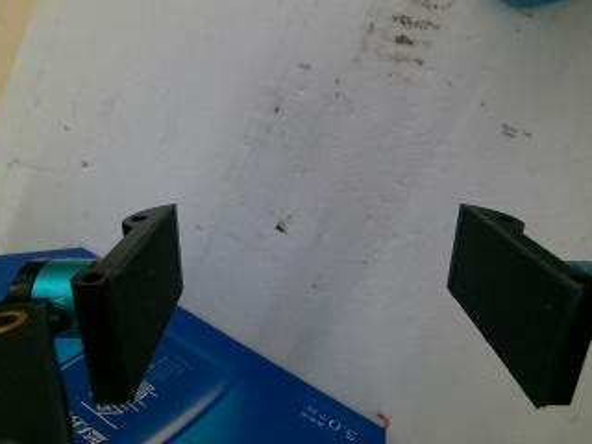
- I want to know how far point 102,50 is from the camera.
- 28.1 cm
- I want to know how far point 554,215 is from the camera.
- 22.8 cm
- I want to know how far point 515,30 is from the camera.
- 22.9 cm
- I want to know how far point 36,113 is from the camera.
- 29.4 cm
